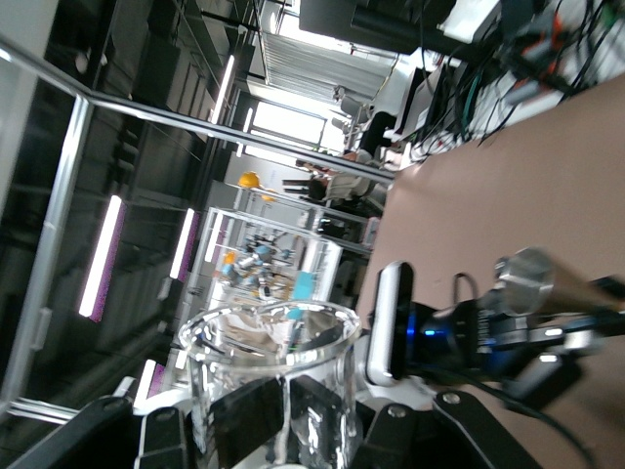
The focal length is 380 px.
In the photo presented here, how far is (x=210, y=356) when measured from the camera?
0.11 meters

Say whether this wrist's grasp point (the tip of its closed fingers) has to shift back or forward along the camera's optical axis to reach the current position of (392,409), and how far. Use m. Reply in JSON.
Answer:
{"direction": "back", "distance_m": 0.050}

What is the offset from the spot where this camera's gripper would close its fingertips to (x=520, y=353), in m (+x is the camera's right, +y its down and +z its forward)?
(0.159, 0.025, 0.108)

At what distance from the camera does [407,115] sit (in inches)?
50.24

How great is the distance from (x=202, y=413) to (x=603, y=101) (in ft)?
1.87

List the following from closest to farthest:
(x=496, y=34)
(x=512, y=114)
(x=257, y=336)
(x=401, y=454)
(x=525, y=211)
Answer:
(x=401, y=454), (x=257, y=336), (x=525, y=211), (x=512, y=114), (x=496, y=34)

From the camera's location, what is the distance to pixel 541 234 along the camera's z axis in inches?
20.16

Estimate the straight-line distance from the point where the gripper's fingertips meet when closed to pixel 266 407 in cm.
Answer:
6.1

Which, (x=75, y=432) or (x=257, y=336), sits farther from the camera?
(x=257, y=336)

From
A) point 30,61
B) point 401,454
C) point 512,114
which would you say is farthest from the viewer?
point 30,61

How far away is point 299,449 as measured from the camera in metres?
0.10

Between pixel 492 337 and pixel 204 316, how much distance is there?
0.789 feet

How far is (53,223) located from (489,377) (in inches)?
58.28

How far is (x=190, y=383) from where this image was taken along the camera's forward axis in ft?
0.37

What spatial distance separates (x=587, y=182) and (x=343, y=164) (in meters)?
0.98

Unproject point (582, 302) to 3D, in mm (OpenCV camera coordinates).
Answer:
(172, 43, 241)

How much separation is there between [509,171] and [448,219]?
206mm

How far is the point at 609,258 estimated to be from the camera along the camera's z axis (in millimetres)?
396

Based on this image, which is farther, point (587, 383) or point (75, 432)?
point (587, 383)

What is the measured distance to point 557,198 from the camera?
50.0cm

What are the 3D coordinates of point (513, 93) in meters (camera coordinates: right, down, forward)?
(0.346, -0.249, 0.654)

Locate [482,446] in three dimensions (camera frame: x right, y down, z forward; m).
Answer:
(0.043, 0.053, 0.095)

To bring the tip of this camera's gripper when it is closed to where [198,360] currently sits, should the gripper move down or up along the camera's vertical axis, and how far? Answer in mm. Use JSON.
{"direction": "up", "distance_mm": 24}

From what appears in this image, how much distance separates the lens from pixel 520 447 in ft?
0.31

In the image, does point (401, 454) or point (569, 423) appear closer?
point (401, 454)

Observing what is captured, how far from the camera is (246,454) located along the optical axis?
10.2cm

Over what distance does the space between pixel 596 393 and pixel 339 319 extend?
38.3 cm
